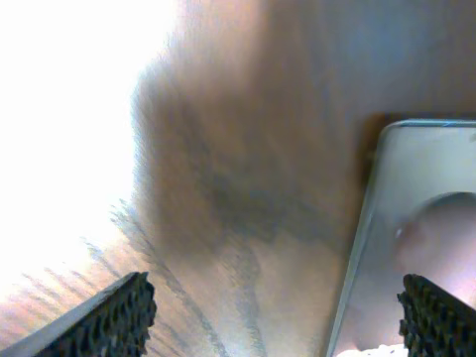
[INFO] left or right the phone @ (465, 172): right
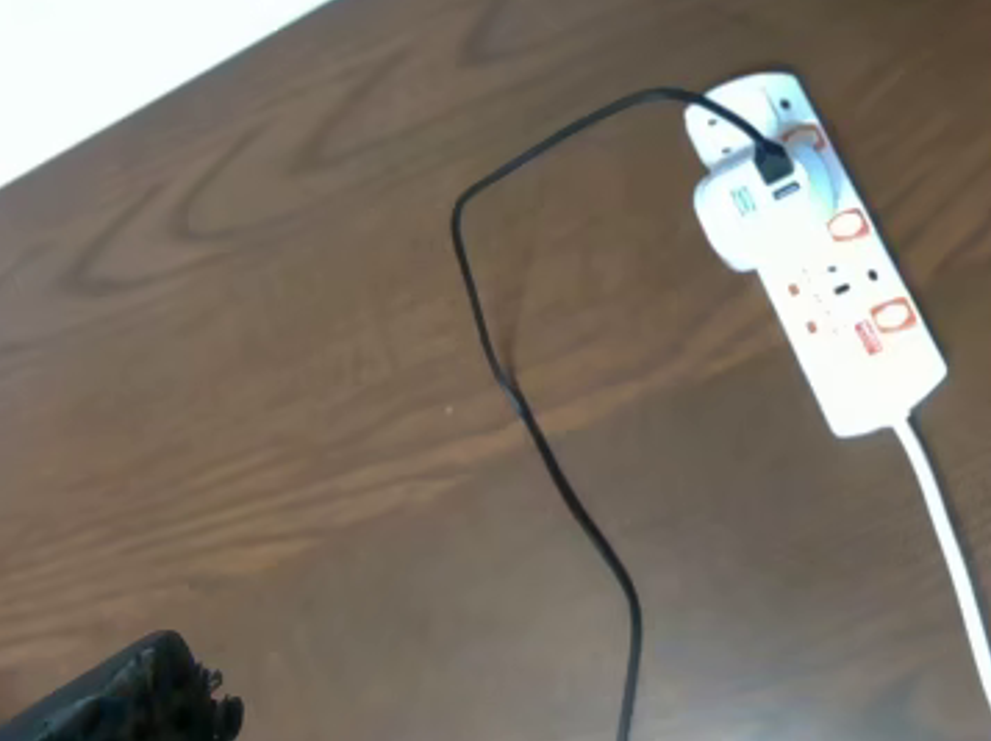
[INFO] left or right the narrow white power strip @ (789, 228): right
